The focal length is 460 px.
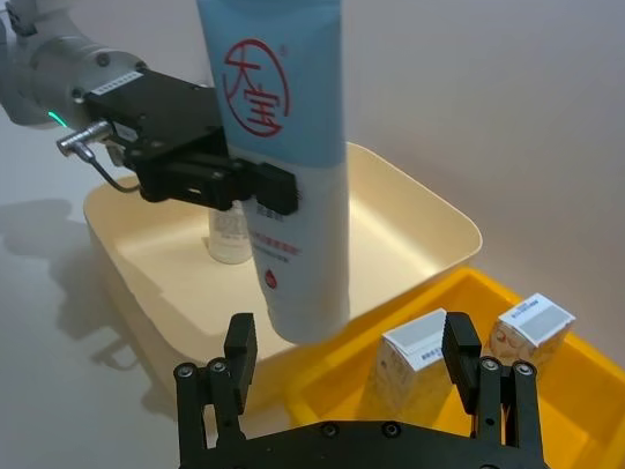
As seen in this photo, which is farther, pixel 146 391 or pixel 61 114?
pixel 146 391

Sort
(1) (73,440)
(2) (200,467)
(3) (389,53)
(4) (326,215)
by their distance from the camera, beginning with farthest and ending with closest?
(3) (389,53)
(1) (73,440)
(4) (326,215)
(2) (200,467)

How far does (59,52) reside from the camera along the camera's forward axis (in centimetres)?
27.0

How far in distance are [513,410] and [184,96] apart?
8.29 inches

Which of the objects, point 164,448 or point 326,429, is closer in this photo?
point 326,429

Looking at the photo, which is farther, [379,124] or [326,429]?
[379,124]

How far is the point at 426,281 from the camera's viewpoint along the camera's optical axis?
40.0cm

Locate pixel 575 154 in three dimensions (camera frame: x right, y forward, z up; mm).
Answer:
(252, 425, 77)

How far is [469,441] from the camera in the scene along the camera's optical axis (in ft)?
0.381

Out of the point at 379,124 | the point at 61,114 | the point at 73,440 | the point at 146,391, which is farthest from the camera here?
the point at 379,124

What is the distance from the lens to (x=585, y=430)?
385mm

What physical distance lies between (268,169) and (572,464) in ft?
1.163

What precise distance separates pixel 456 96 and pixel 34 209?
484mm

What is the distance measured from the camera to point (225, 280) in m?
0.468

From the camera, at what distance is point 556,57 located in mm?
413

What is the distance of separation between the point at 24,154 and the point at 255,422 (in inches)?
18.26

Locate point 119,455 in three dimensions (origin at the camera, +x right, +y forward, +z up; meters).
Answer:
(-0.137, 0.323, -0.158)

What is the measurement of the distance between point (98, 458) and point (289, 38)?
31.3cm

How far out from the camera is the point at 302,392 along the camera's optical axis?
29.9 centimetres

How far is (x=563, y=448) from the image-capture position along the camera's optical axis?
1.219 ft

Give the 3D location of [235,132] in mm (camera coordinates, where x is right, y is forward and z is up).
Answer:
(-33, 196, 44)

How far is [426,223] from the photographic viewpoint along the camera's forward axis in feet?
1.752

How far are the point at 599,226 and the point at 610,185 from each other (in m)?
0.042
